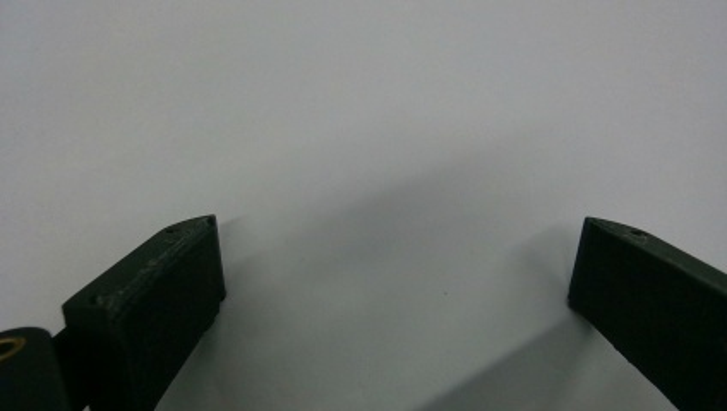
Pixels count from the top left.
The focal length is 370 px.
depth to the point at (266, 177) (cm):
12.0
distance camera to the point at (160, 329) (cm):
6.5
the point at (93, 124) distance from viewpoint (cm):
13.2
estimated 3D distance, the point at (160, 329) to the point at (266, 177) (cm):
6.3
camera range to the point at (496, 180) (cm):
11.7
